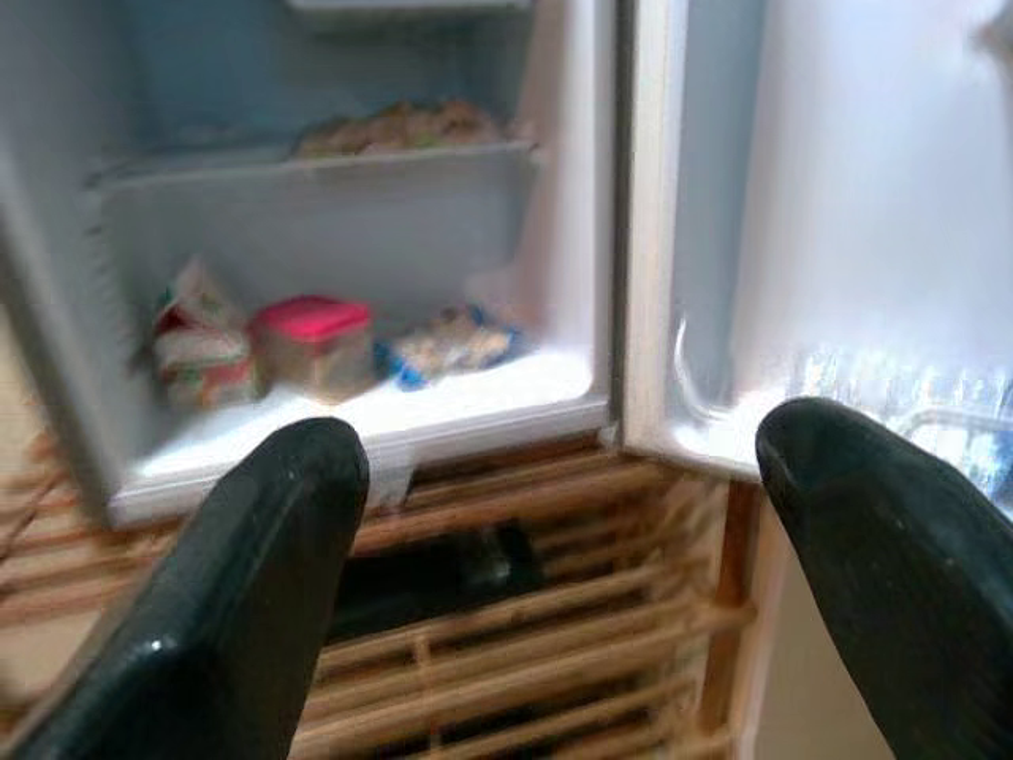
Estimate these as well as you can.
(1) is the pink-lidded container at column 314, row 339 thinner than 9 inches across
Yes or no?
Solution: yes
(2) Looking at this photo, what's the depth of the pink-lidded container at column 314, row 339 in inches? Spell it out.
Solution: twenty inches
